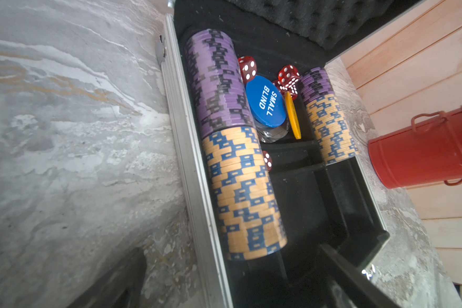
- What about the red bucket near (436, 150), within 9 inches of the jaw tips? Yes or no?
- No.
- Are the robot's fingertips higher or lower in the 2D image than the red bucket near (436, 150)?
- Lower.
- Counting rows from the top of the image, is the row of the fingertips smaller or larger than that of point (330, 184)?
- Larger.
